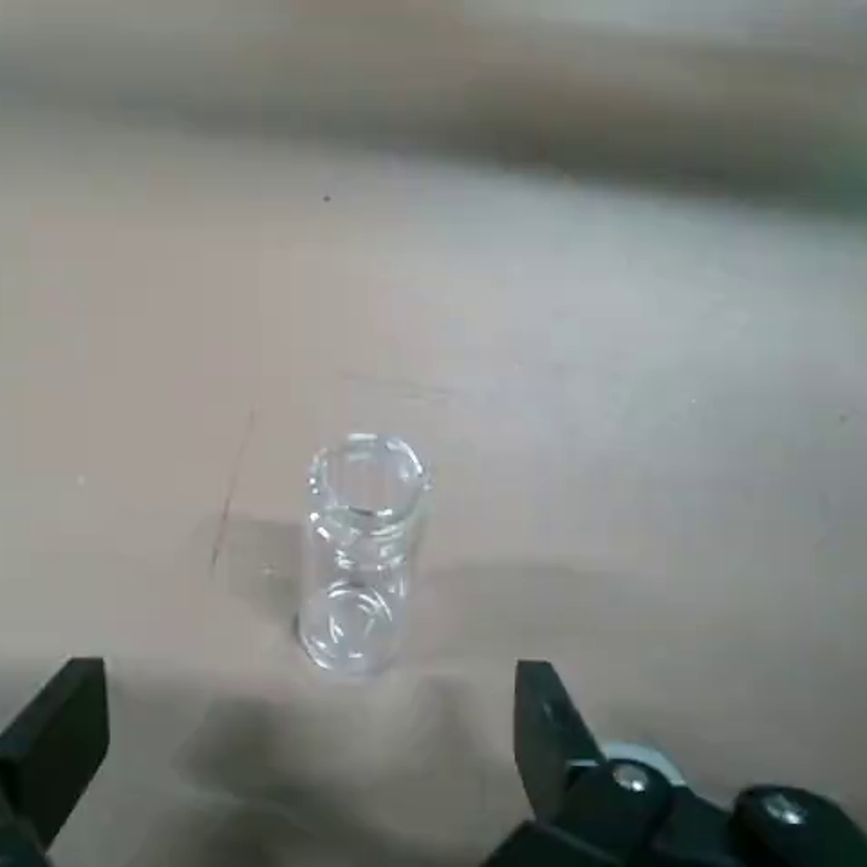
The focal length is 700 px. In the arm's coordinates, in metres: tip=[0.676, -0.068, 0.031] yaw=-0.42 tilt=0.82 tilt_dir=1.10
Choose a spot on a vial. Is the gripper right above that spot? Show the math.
Vial: at (371, 483)
Where the gripper would land: (314, 715)
Gap right in the picture ≈ 0.011 m
Gap up in the picture ≈ 0.043 m
Picture right, in the arm's axes = (cos(yaw), sin(yaw)) = (cos(-0.42), sin(-0.42)) = (0.913, -0.408)
Picture up, in the arm's axes = (-sin(yaw), cos(yaw)) = (0.408, 0.913)
Move = gap right * picture right + gap up * picture up = 0.011 * (0.913, -0.408) + 0.043 * (0.408, 0.913) = (0.028, 0.035) m
New position = tip + move = (0.676, -0.068) + (0.028, 0.035) = (0.704, -0.033) m
Length of the move = sqrt(0.028^2 + 0.035^2) = 0.045 m
Lined up (within 0.02 m)? 0.045 >= 0.02, so no
